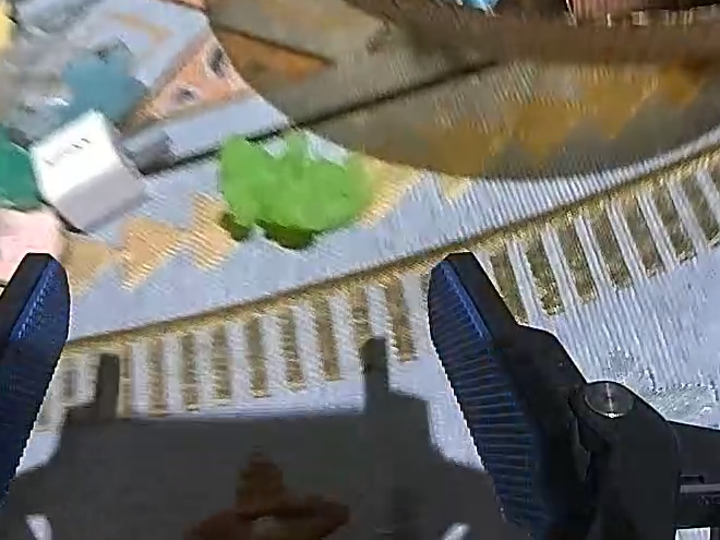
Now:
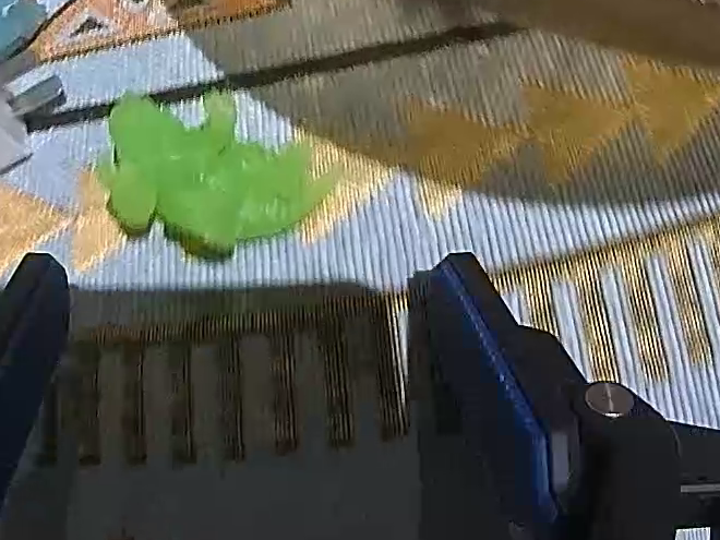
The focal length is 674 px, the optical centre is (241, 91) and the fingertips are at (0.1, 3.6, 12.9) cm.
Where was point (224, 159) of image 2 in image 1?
[303, 176]
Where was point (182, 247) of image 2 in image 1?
[277, 241]
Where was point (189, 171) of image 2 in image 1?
[281, 187]
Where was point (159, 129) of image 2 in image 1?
[255, 160]
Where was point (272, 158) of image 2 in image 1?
[337, 172]
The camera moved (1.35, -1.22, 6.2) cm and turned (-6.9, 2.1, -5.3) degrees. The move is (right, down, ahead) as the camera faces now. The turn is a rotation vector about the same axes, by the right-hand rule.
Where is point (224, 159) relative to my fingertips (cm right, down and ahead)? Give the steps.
In image 1: (303, 176)
Lens distortion: small
Corrected for the turn = (303, 176) rotated by (6.9, -2.1, 5.3) degrees = (273, 99)
Shift in y = 99 - 159 = -60 px
Pixels from centre = 99 - 91 = 8 px
Depth = (focal length * move down - pixels from centre * move ahead) / shift = (674 * (-1.22) - 8 * 6.2) / (-60) = (-822.28 - 49.6) / (-60) = -871.88 / (-60) = 14.5 cm
Right of the camera = (x - centre x) * depth / focal length = (224 - 241) * 14.5 / 674 = -0.4 cm
Down from the camera = (y - centre y) * depth / focal length = (159 - 91) * 14.5 / 674 = 1.5 cm
Offset = (right, down, depth) - fingertips = (-0.4, 1.5, 14.5) - (0.1, 3.6, 12.9) = (-0.5, -2.1, 1.6) cm
Between the fingers? no
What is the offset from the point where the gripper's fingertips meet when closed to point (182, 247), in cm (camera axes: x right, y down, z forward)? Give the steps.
In image 1: (277, 241)
Lens distortion: small
Corrected for the turn = (277, 241) rotated by (6.9, -2.1, 5.3) degrees = (242, 159)
Shift in y = 159 - 247 = -88 px
Pixels from centre = 159 - 91 = 68 px
Depth = (focal length * move down - pixels from centre * move ahead) / shift = (674 * (-1.22) - 68 * 6.2) / (-88) = (-822.28 - 421.6) / (-88) = -1243.88 / (-88) = 14.1 cm
Right of the camera = (x - centre x) * depth / focal length = (182 - 241) * 14.1 / 674 = -1.2 cm
Down from the camera = (y - centre y) * depth / focal length = (247 - 91) * 14.1 / 674 = 3.3 cm
Offset = (right, down, depth) - fingertips = (-1.2, 3.3, 14.1) - (0.1, 3.6, 12.9) = (-1.3, -0.3, 1.2) cm
Between the fingers? maybe
